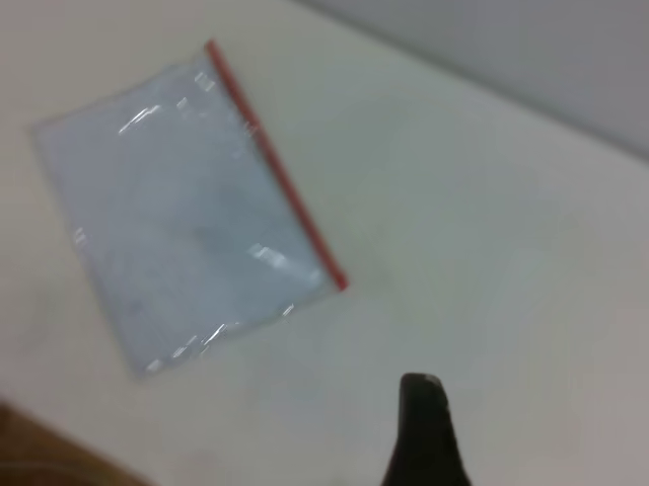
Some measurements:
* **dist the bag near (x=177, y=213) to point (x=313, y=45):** 0.275 m.
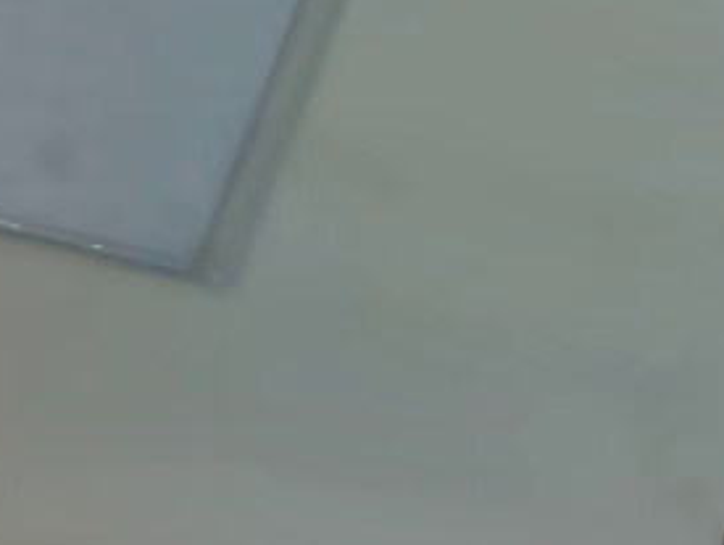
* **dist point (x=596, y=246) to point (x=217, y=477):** 0.149 m.
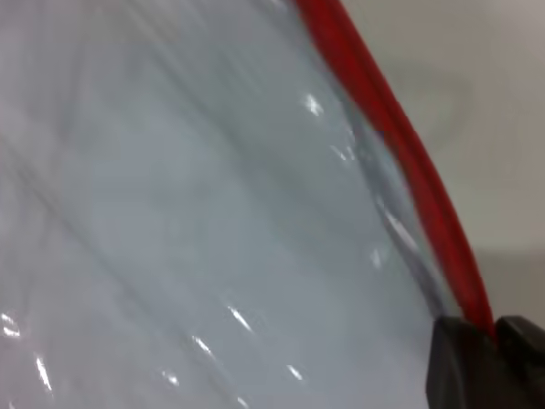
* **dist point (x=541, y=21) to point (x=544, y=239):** 0.079 m.
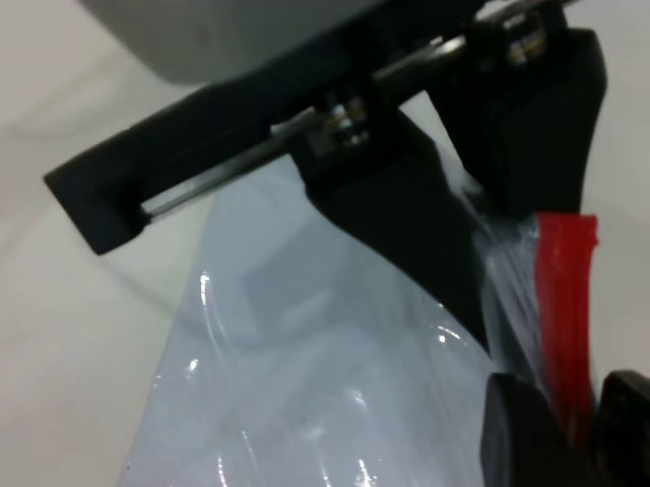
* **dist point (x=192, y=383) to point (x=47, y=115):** 0.172 m.
